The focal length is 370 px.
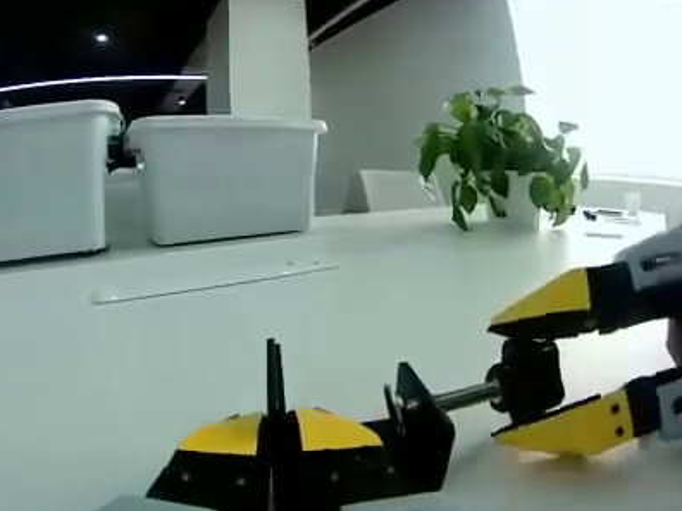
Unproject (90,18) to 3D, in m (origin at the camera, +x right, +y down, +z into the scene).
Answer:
(-2.497, -2.490, 2.478)

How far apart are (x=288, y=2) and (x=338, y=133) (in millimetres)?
1608

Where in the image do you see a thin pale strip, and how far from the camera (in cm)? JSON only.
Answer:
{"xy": [216, 284], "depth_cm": 38.0}

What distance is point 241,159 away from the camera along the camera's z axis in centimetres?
66.7

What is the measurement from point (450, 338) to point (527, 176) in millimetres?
603

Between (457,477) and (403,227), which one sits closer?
(457,477)

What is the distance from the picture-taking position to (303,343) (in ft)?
0.799

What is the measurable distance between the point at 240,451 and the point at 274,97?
3.156 metres

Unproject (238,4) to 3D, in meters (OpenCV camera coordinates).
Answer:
(-0.822, -2.227, 2.556)

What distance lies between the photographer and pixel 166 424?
5.59 inches

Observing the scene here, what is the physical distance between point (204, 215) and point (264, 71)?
8.576ft

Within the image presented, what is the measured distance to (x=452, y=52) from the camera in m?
2.571

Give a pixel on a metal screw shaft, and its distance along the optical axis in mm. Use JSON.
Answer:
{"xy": [464, 398], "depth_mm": 126}

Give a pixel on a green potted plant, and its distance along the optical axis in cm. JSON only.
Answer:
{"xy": [496, 152], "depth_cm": 69.4}

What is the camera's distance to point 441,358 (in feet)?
0.706

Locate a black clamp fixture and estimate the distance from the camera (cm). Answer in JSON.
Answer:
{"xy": [414, 413], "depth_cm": 11.2}

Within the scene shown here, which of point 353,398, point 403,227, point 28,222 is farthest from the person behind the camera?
point 403,227

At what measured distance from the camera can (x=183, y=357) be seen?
0.213 meters

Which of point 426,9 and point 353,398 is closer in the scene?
point 353,398

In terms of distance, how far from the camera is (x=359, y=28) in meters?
3.426

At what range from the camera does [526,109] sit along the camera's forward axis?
2.145m
